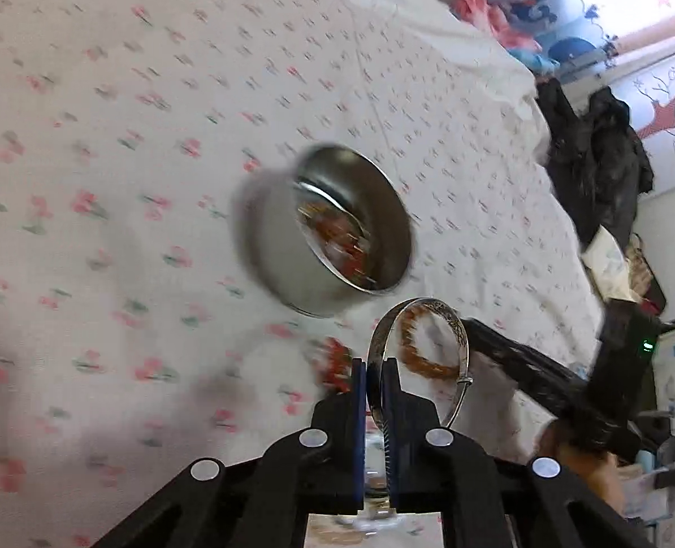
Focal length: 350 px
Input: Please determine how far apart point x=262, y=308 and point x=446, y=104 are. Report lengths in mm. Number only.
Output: 445
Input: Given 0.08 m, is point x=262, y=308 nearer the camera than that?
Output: no
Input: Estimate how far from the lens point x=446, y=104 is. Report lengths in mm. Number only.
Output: 468
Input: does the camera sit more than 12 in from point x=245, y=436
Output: no
